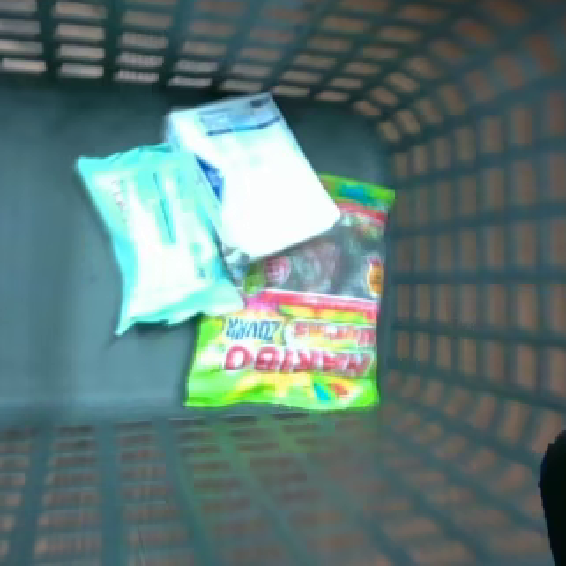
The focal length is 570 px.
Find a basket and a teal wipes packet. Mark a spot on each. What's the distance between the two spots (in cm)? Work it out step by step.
Basket: pixel (519, 80), depth ~ 32.0 cm
Teal wipes packet: pixel (141, 184), depth ~ 38.3 cm
Offset across the image ~ 23.0 cm
Depth offset = 38.3 - 32.0 = 6.3 cm
Straight-line distance = sqrt(offset across the image**2 + depth offset**2) = sqrt(23.0**2 + 6.3**2) = 23.8 cm
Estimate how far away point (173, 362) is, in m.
0.40
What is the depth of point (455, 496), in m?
0.29
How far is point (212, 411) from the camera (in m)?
0.40
